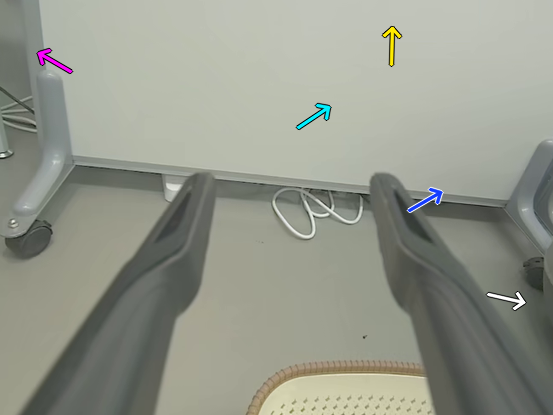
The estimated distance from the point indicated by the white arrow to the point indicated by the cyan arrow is 521 millimetres.
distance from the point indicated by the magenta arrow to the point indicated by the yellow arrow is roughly 587 millimetres
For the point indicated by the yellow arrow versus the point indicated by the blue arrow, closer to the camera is the point indicated by the yellow arrow.
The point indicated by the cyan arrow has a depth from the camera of 743 millimetres.
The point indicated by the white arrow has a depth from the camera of 772 millimetres.
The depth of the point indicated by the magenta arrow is 676 millimetres.
